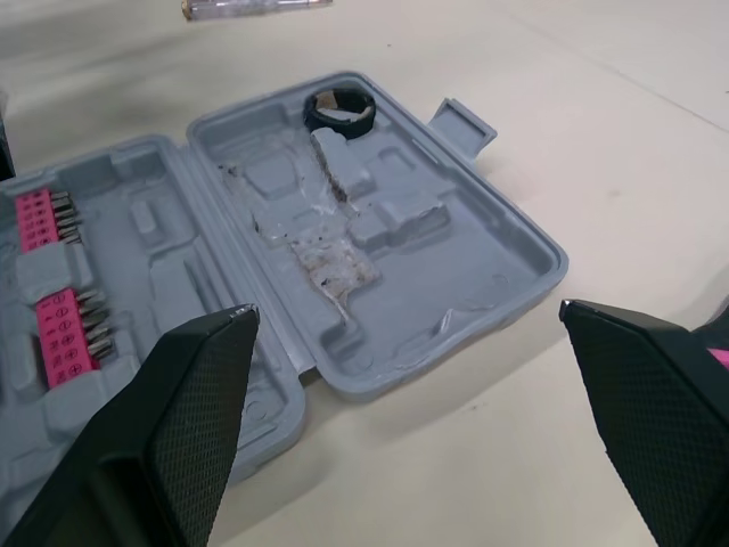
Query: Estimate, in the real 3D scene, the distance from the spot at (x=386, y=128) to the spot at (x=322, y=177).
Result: 0.053 m
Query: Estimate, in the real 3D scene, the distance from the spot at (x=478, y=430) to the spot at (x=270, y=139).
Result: 0.205 m
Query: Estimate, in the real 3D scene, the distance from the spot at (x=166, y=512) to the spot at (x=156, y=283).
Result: 0.152 m
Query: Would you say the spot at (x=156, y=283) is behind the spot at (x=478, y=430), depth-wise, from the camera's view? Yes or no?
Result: Yes
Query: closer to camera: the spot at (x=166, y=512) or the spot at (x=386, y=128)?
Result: The spot at (x=166, y=512)
